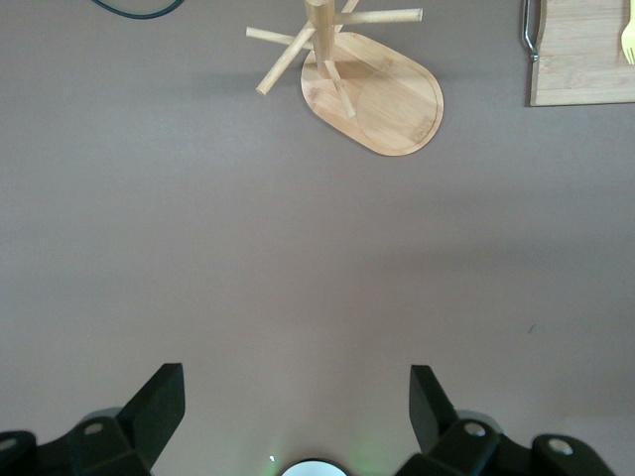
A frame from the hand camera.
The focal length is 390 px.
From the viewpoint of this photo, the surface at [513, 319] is 64 cm away.
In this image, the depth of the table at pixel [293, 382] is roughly 68 cm.
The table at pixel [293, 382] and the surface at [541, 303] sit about 44 cm from each other.
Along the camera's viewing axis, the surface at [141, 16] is 56 cm out.
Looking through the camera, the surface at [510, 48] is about 55 cm away.
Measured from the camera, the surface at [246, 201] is 61 cm away.
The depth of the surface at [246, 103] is 58 cm.
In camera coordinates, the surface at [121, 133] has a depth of 60 cm.
